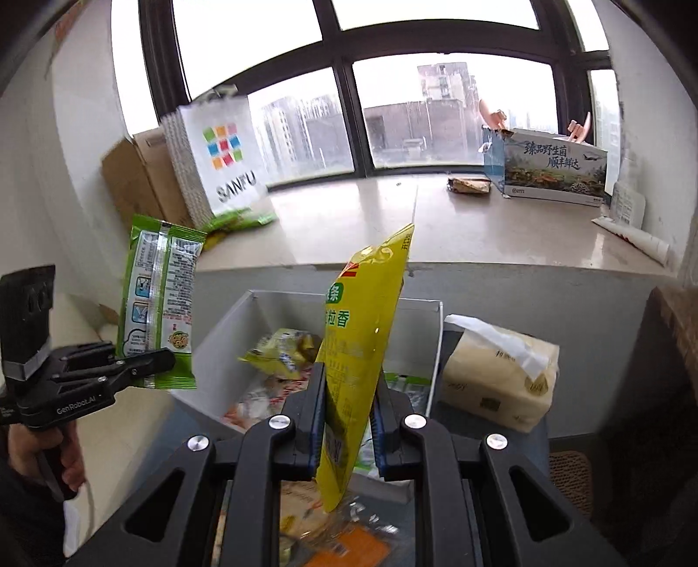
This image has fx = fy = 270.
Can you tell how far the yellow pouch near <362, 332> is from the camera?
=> Around 87 mm.
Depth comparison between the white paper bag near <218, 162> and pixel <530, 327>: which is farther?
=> The white paper bag near <218, 162>.
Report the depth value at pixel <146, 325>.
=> Around 183 mm.
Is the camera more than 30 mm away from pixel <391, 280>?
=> Yes.
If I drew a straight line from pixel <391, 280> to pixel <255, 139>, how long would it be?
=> Around 987 mm.
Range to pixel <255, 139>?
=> Around 804 mm.
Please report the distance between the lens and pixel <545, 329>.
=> Around 343 mm.
